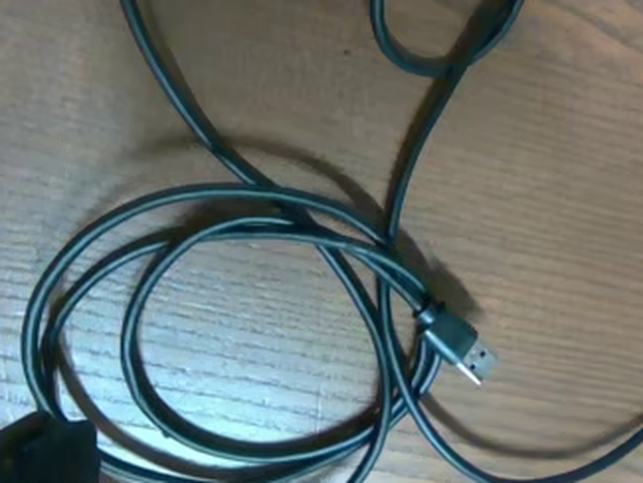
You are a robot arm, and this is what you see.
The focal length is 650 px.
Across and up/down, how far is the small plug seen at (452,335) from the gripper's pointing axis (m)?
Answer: Right 0.026 m, then down 0.068 m
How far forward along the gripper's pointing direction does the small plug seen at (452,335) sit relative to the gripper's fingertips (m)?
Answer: 0.118 m
